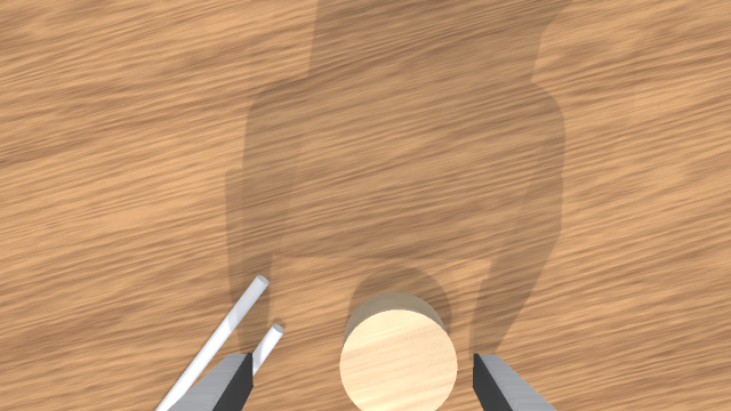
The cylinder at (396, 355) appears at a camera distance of 0.143 m.
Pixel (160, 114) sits 0.157 m from the camera.
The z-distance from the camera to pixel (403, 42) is 0.154 m.
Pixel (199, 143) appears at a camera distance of 0.158 m.
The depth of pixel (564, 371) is 0.164 m.
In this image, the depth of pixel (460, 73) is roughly 0.155 m.
